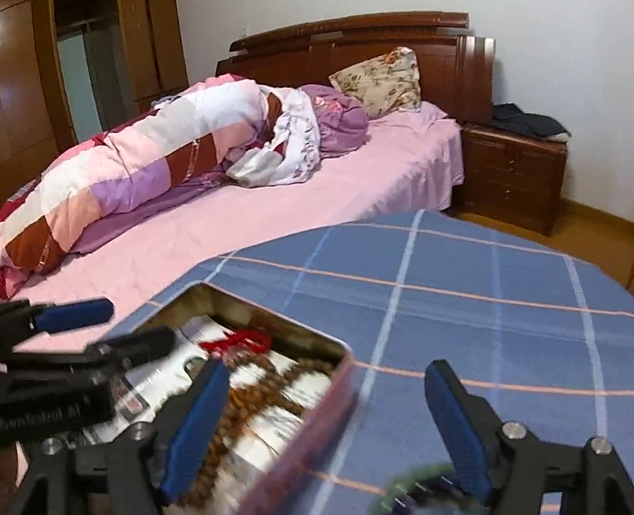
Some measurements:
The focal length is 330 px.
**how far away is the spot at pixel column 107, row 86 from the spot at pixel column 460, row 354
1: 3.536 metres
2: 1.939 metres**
1

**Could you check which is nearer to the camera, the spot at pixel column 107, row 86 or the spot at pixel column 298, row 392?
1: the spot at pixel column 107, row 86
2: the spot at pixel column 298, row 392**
2

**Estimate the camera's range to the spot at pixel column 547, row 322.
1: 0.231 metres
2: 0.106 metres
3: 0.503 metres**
1

